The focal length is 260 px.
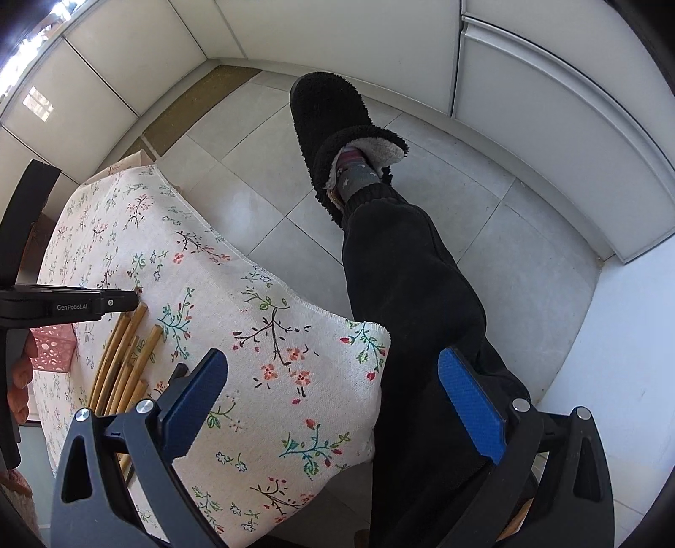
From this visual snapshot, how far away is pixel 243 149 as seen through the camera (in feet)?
1.92

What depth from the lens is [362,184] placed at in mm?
328

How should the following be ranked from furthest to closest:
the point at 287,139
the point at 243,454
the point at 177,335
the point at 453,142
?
the point at 287,139, the point at 453,142, the point at 177,335, the point at 243,454

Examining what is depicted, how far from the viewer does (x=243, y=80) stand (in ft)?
2.40

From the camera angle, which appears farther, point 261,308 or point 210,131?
point 210,131

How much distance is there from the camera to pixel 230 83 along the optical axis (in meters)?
0.75

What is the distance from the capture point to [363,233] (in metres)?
0.27

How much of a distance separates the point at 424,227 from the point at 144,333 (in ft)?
0.94

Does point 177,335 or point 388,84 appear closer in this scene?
point 177,335

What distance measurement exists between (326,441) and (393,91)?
57.4 centimetres

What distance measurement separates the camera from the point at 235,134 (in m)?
0.62

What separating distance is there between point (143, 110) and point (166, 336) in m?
1.19

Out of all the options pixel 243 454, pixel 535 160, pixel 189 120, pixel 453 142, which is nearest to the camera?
pixel 243 454

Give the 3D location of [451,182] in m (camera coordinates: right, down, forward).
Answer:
(0.219, -0.177, 0.447)

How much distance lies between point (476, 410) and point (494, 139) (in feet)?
1.50

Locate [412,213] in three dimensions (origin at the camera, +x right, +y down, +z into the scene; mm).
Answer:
(81, -66, 270)

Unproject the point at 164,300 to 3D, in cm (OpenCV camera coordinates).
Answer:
(-14.0, 2.1, 17.7)

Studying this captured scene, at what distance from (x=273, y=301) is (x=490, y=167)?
510 millimetres

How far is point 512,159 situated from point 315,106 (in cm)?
36.8

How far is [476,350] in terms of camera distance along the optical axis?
6.96 inches

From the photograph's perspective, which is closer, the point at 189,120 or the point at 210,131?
the point at 210,131

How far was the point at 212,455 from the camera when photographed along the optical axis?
13.3cm

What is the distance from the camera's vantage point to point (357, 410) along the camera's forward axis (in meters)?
0.14
